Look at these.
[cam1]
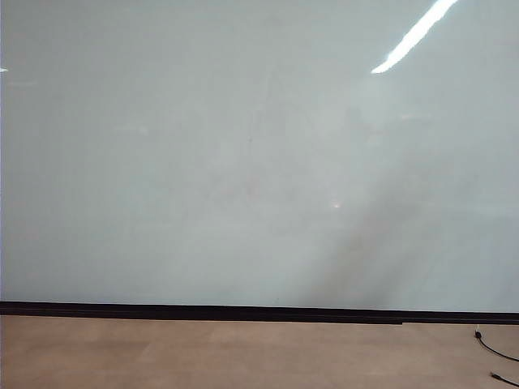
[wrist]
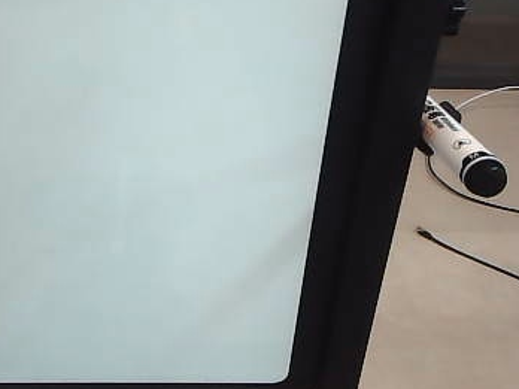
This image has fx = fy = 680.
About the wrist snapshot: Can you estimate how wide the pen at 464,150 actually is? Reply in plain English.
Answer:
The width of the pen at 464,150 is 1.4 centimeters.
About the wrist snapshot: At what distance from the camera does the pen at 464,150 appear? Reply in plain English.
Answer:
In camera coordinates, the pen at 464,150 has a depth of 26.3 centimeters.
